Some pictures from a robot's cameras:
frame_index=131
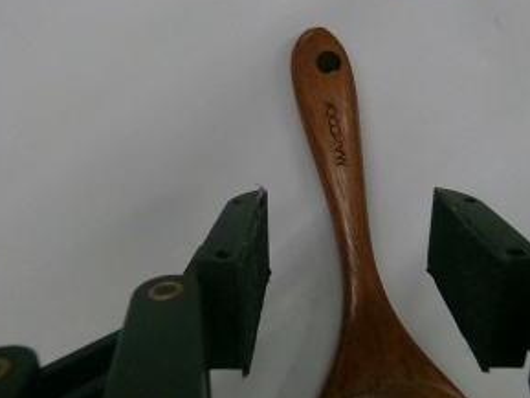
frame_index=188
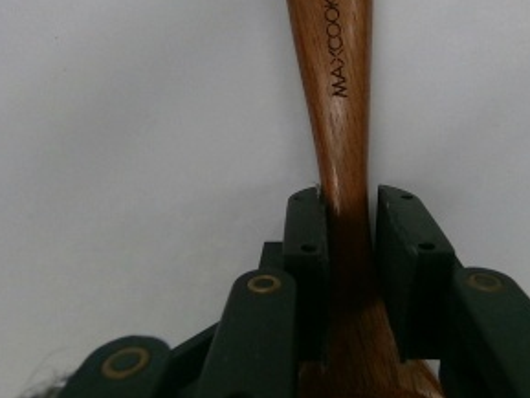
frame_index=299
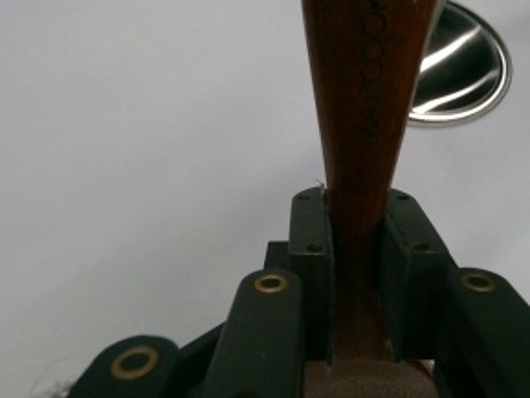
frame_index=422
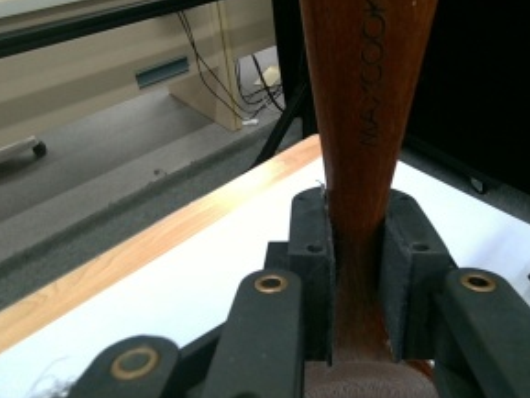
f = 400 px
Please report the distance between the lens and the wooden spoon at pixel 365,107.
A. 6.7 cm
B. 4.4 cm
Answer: A
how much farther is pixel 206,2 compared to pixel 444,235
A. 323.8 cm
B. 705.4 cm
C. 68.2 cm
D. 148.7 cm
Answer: C
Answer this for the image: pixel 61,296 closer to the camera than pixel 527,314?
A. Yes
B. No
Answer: B
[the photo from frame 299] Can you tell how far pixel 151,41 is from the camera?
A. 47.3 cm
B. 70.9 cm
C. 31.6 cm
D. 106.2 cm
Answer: C
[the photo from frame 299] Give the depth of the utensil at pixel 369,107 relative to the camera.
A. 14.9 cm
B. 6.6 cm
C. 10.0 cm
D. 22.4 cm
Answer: B
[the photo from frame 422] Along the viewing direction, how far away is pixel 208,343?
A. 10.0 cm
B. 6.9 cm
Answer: B
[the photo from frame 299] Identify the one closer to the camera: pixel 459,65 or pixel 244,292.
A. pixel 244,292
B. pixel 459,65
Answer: A
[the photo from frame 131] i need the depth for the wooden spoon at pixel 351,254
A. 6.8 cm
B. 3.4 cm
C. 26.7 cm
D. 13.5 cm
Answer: D
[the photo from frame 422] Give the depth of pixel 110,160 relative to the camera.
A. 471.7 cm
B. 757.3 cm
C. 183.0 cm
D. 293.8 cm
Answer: C
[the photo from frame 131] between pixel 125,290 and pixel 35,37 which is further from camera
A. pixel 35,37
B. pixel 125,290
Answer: A
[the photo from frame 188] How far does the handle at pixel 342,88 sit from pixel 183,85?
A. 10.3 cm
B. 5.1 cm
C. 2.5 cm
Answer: B
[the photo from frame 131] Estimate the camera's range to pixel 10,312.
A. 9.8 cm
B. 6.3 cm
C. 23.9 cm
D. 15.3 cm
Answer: D
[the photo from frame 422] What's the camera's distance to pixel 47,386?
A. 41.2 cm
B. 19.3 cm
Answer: A
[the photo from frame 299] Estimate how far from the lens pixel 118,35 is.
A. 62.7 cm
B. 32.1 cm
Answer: B
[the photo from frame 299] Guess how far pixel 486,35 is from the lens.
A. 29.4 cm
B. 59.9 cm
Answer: A
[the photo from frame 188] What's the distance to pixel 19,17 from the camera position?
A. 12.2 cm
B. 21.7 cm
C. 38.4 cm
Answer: A
